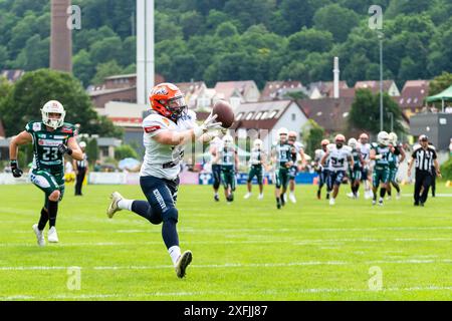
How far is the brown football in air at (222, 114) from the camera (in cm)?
1093.0
